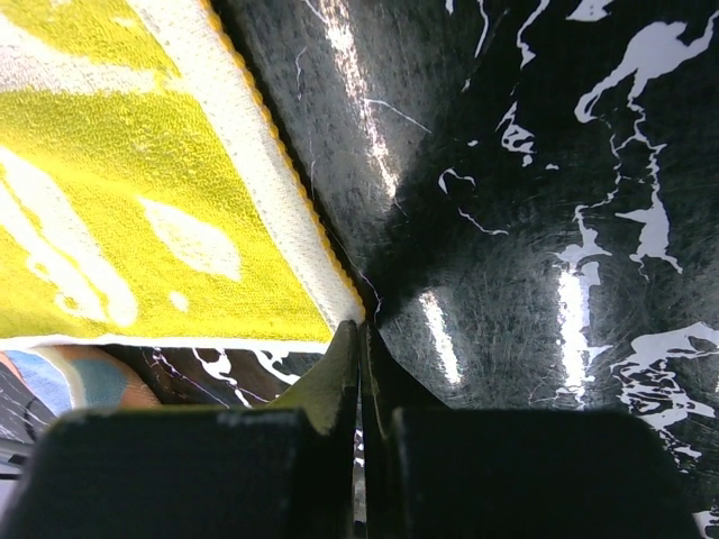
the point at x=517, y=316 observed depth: 0.128 m
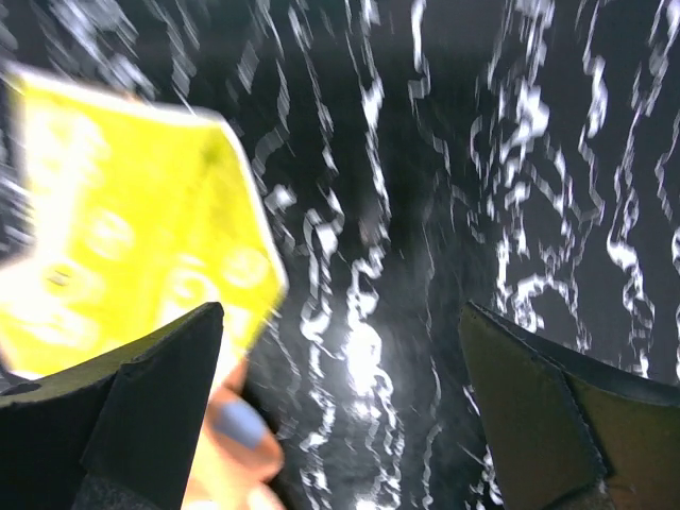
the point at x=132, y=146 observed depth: 0.315 m
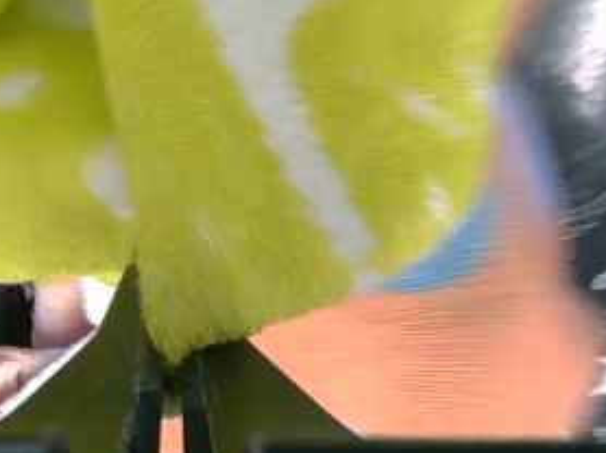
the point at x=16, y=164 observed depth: 0.143 m
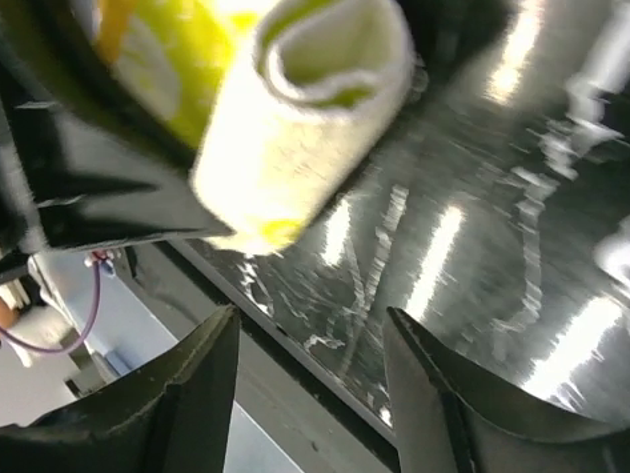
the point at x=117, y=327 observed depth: 0.666 m
